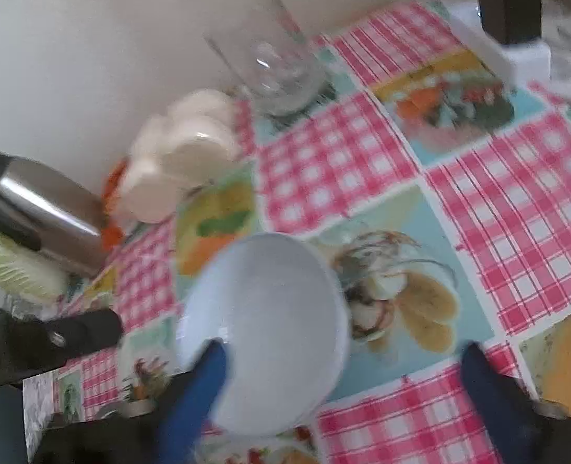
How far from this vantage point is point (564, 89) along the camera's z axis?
0.163m

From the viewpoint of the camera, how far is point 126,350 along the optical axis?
31.4 cm

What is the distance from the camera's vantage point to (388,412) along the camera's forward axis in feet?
0.497

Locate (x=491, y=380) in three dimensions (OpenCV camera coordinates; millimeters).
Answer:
(57, 42, 69)

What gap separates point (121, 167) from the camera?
1.440ft

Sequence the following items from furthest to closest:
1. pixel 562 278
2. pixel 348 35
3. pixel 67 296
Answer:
pixel 67 296 → pixel 348 35 → pixel 562 278

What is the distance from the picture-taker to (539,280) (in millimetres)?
134

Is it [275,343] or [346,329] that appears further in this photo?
[275,343]

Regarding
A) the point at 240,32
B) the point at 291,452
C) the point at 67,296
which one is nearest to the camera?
the point at 291,452

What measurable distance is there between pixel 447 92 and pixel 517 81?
6.2 centimetres

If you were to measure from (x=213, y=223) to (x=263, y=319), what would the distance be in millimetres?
140

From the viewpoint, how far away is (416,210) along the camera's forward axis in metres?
0.196

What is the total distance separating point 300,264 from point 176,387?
0.332 feet

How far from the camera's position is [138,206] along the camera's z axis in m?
0.331

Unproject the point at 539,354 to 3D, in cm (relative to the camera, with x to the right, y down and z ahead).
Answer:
(12.9, 6.3, 11.8)

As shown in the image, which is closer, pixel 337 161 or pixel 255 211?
pixel 337 161

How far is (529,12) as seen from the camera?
14.0 cm

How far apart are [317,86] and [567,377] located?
1.063 ft

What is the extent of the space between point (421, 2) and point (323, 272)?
36.9cm

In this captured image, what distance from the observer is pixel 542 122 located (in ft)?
0.544

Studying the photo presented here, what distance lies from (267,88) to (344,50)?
10.9cm

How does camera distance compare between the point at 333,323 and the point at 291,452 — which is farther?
the point at 291,452

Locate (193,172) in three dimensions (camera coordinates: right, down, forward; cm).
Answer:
(-9.6, -6.1, 31.9)
